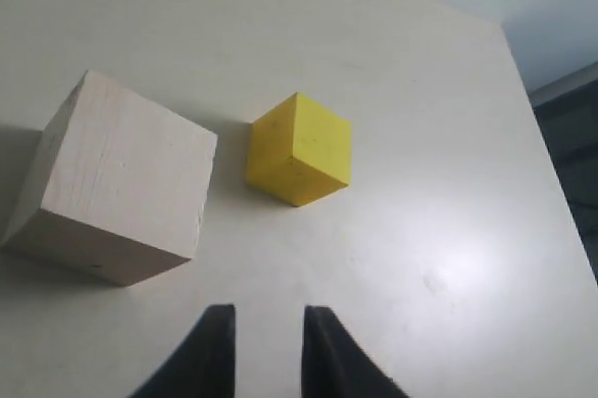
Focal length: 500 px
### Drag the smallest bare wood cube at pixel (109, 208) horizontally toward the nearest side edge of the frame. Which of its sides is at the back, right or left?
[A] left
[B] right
B

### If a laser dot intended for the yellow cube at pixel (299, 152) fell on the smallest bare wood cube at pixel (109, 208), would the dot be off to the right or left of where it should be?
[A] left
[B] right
A

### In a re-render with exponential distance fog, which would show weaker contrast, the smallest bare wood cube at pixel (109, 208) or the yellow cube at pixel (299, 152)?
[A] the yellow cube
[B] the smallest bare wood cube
A

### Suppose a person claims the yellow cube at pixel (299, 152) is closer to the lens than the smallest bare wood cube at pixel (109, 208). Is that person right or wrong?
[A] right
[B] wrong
B

